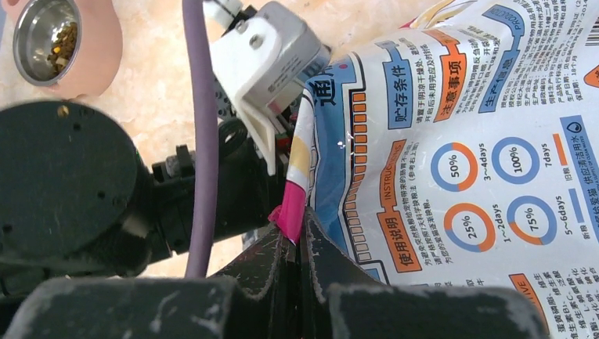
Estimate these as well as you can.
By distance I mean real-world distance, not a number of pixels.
> The spot at column 513, row 36 and the spot at column 232, row 73: distance? A rough figure will do. Reply in plain English.
Estimated: 145 mm.
> Give the depth of the spot at column 262, row 275 relative to the camera. A rough figure will do. Reply in plain English.
It's about 76 mm away.
> Please determine how far apart the spot at column 328, row 283 and the spot at column 30, row 18 are. A rough figure will do. Reply in plain English.
That's roughly 618 mm.
> From where this photo was taken, how far away is the spot at column 328, row 283? A rough figure will do. Reply in plain English.
Maybe 72 mm.
> Range to the spot at column 513, row 36? A rough figure will do. Reply in plain English.
Around 172 mm.
> Tell me the distance from the camera to the spot at column 232, row 73. A rough figure will do. Reply in plain English.
That's 152 mm.
> Along the viewing direction, how far away is the spot at column 9, row 90? A rough figure will do. Reply in plain English.
It's 574 mm away.
> Need the camera-distance difference: the spot at column 30, row 18 minus the spot at column 239, row 172. A rough figure will do. Reply in plain English.
Just about 291 mm.
